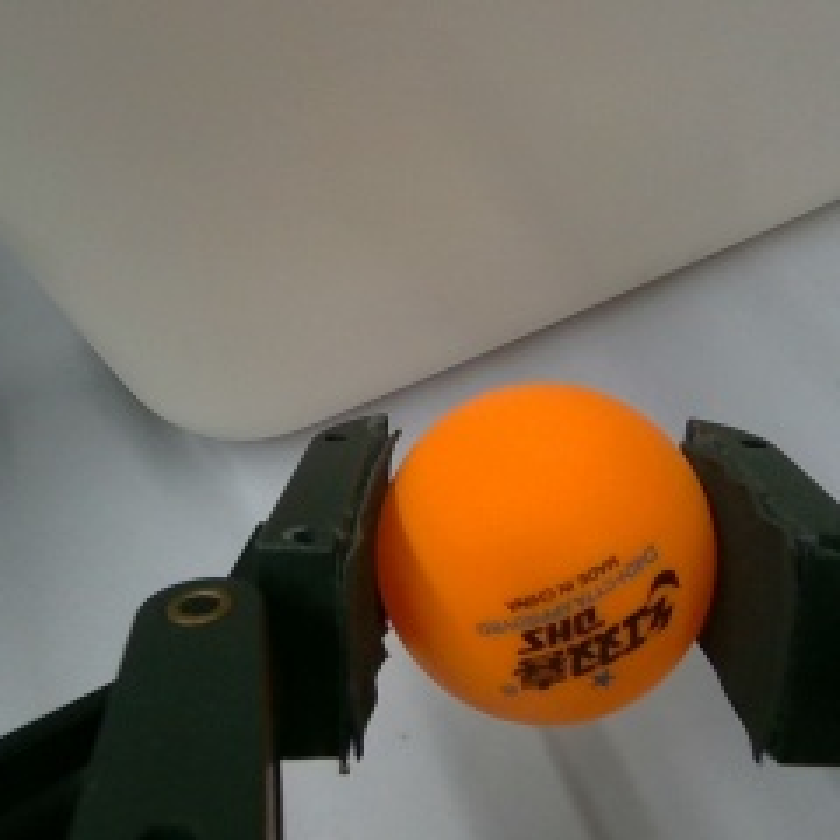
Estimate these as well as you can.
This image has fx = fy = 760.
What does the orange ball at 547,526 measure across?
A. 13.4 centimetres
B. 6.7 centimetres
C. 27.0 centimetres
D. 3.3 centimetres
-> D
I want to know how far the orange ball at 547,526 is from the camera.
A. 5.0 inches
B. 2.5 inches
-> B
